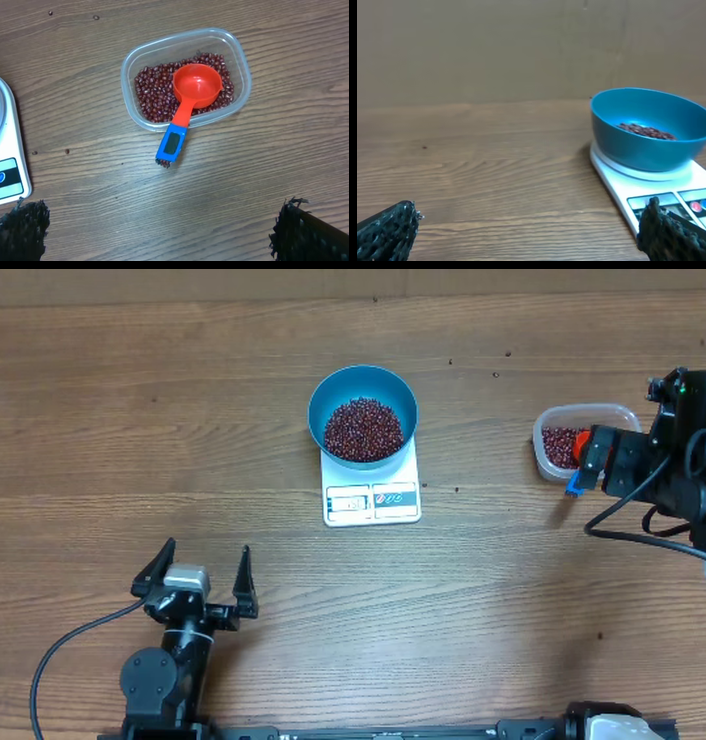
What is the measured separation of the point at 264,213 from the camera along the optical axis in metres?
0.345

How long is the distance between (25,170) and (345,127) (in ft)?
1.575

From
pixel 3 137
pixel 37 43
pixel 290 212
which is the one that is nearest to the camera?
pixel 290 212

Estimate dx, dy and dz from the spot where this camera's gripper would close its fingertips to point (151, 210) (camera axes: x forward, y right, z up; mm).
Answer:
(251, -30, -84)

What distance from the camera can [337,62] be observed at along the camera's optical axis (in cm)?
37.5

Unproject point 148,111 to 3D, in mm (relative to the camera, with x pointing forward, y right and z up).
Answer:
(329, -36, 27)

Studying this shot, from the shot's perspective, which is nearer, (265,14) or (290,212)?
(290,212)

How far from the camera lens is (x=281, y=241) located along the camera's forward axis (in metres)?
0.096

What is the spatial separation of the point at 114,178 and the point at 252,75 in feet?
0.871

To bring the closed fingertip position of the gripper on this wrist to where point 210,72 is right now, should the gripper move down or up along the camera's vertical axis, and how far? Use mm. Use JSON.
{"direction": "up", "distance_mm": 115}

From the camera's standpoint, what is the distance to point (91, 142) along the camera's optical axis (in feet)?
1.183

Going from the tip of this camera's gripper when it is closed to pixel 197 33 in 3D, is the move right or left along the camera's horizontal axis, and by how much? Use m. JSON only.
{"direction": "right", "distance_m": 0.033}

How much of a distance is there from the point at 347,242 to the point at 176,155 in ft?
0.666

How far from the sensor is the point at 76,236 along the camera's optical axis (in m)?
0.341

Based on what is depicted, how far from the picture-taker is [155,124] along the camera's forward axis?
28.8cm

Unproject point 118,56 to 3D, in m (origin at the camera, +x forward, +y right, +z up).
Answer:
(0.379, -0.091, 0.121)

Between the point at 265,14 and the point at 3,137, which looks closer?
the point at 3,137

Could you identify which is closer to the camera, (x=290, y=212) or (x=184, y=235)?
(x=290, y=212)

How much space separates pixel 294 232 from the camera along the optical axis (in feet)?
0.288

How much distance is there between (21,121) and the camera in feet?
1.198

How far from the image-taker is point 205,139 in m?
0.360

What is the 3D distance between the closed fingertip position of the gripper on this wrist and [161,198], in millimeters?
263

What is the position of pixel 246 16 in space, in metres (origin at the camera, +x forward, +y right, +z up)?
(0.387, 0.117, 0.187)

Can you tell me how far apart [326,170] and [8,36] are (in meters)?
0.550

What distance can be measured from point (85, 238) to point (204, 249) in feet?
0.568

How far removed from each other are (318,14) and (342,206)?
299mm

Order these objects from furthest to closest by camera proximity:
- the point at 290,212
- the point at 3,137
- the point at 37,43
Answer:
the point at 37,43 → the point at 3,137 → the point at 290,212
